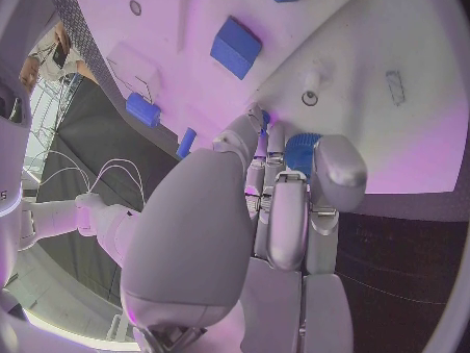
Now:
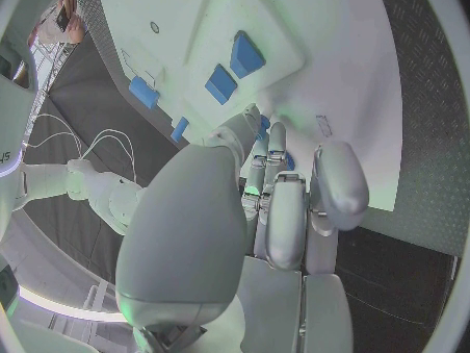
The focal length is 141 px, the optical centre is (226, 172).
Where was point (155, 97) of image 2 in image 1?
[155, 112]
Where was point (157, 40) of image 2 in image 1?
[142, 26]
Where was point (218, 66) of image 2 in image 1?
[229, 19]
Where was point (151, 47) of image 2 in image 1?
[137, 43]
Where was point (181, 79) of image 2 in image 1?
[179, 76]
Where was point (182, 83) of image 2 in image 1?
[182, 82]
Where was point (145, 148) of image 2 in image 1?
[157, 174]
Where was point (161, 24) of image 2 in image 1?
out of view
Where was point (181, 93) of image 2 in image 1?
[183, 96]
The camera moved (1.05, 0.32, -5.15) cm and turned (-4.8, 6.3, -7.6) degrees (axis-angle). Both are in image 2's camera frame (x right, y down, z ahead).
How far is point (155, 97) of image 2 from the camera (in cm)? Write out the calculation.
Match in image 1: (155, 112)
Lens distortion: too large to triangulate
Estimated depth ≈ 24.8 cm
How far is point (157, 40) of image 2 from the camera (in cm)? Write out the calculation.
Match in image 1: (142, 26)
Lens distortion: too large to triangulate
Estimated depth ≈ 11.4 cm
